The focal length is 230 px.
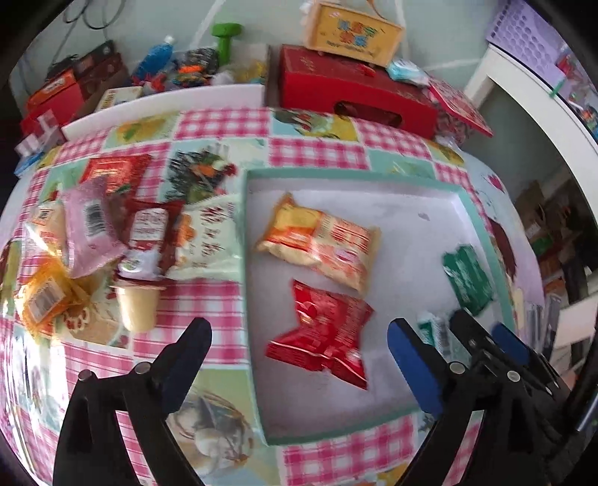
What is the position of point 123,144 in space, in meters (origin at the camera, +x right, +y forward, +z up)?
(-0.237, 0.218, 0.153)

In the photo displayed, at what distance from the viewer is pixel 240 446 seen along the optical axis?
0.438 feet

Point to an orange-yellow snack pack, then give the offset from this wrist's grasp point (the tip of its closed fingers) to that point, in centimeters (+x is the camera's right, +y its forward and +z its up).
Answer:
[321,242], offset (1.8, 4.0, 4.5)

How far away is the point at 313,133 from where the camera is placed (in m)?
0.27

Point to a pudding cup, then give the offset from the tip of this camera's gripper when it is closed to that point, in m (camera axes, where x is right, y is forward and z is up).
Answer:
[138,306], offset (-0.121, 0.011, -0.003)

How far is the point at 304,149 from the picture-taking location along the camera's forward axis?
257 mm

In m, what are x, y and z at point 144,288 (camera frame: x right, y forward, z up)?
(-0.116, 0.145, -0.023)

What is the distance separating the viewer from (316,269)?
188mm

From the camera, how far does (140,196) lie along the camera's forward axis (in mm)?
207

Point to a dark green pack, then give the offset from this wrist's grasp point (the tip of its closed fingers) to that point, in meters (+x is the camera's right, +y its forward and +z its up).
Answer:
[467, 278], offset (0.180, 0.064, 0.012)

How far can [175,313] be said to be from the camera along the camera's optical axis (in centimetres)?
17.1

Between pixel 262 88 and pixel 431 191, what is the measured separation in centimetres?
28.2

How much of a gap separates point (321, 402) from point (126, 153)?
35.4 cm

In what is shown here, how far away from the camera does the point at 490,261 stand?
0.22 metres

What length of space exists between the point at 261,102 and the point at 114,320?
0.34 metres

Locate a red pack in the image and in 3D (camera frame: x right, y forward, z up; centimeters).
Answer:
(325, 332), at (1.6, 13.3, -4.6)

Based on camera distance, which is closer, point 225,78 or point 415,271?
point 415,271

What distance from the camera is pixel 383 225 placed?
23.4 cm

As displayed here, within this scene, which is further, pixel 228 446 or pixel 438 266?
pixel 438 266

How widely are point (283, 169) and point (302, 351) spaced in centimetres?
16.4

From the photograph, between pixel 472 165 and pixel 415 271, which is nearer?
pixel 415 271
